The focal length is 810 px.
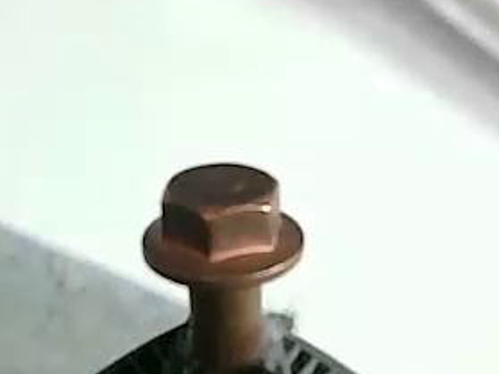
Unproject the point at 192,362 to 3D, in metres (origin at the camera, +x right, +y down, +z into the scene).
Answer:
(-0.009, 0.026, 0.119)

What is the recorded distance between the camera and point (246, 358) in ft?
0.382

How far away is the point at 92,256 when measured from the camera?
1.643 feet

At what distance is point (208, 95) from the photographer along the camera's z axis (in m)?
0.472

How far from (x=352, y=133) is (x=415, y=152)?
0.152ft

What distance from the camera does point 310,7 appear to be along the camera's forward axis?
1.512 ft

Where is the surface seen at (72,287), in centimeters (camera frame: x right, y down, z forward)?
(-10.6, 6.0, 47.8)

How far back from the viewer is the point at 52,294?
0.457 meters

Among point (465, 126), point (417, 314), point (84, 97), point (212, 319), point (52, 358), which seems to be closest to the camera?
point (212, 319)

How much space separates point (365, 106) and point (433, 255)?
0.129 meters

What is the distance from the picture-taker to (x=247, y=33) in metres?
0.460

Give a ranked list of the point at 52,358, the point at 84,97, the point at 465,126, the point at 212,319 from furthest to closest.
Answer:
1. the point at 465,126
2. the point at 84,97
3. the point at 52,358
4. the point at 212,319

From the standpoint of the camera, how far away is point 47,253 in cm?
49.1

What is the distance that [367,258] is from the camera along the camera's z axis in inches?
21.63

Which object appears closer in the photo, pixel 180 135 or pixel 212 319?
pixel 212 319

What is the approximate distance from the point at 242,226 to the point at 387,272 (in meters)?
0.462

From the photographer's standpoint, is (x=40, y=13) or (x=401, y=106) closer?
(x=40, y=13)

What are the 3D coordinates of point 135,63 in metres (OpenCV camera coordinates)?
(-0.064, -0.069, 0.454)

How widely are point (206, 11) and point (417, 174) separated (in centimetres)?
17.8

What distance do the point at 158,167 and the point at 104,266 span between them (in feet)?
0.246

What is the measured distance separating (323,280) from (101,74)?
20.8 cm

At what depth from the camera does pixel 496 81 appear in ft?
1.668

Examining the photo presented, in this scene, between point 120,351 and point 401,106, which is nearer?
point 120,351
